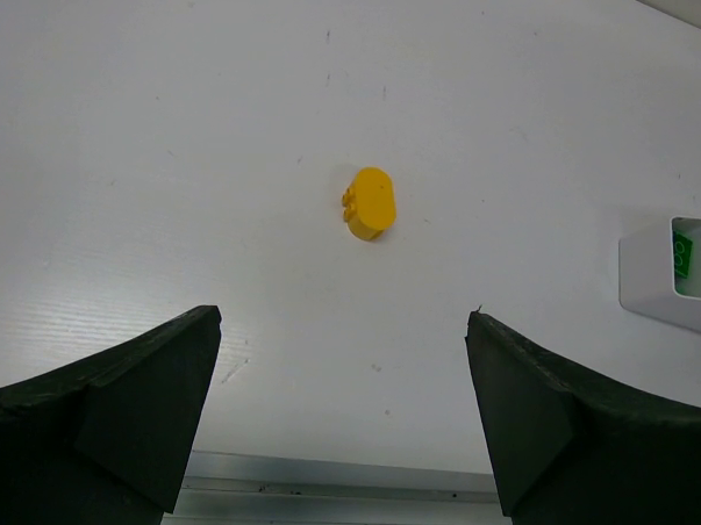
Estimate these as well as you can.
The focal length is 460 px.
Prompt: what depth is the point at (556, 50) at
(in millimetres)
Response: 607

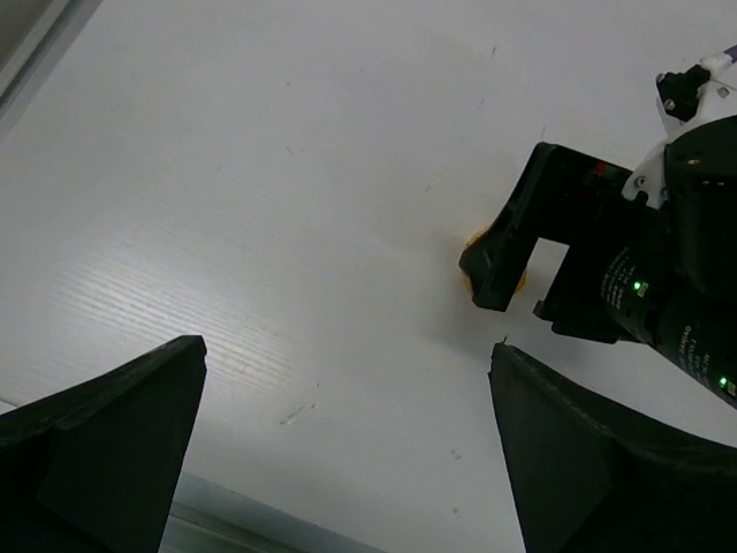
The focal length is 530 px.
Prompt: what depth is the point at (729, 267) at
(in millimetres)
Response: 190

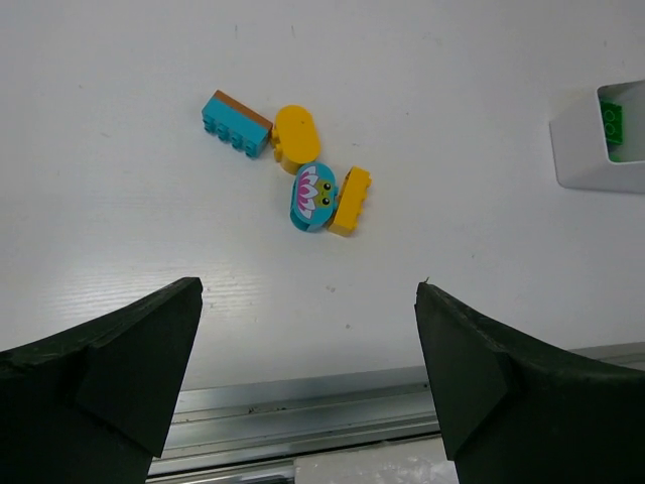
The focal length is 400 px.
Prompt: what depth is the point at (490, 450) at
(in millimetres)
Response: 84

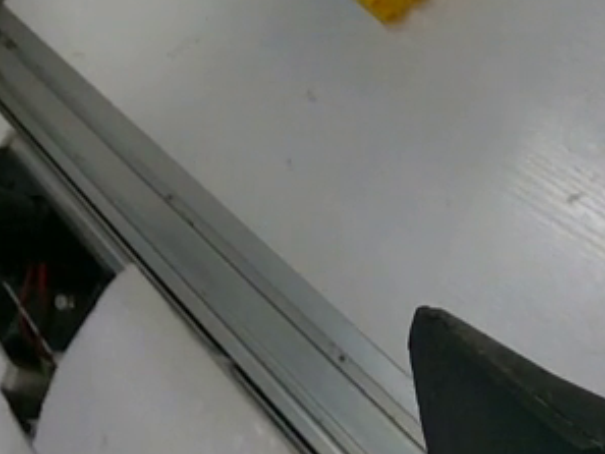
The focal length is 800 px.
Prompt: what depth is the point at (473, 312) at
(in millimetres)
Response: 373

